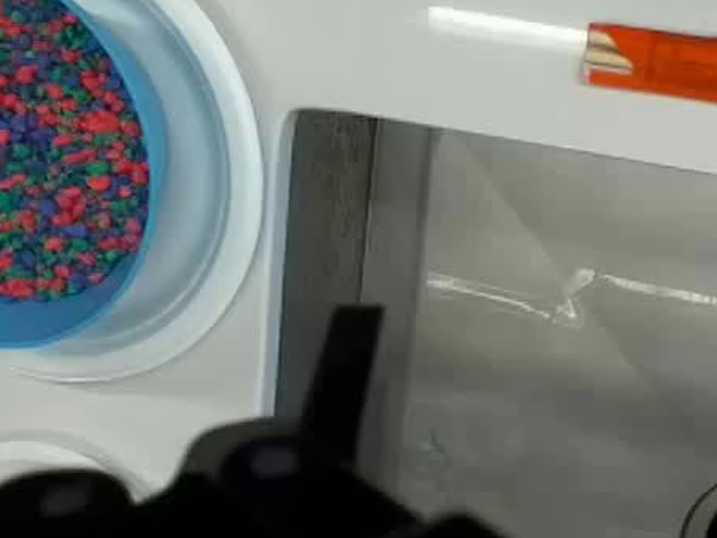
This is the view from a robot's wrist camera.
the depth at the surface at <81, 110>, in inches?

roughly 20.3 inches

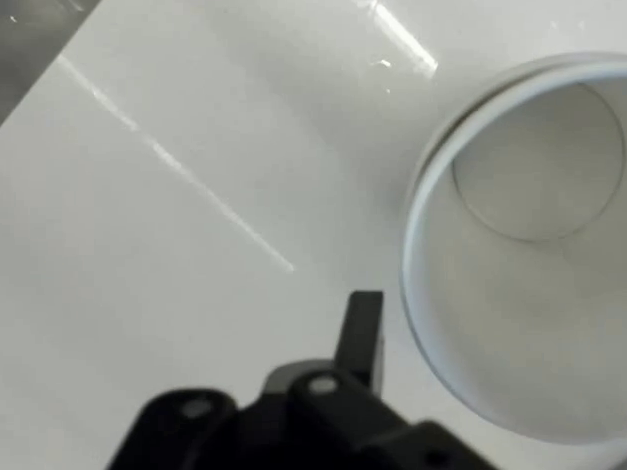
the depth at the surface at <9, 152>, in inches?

roughly 12.4 inches

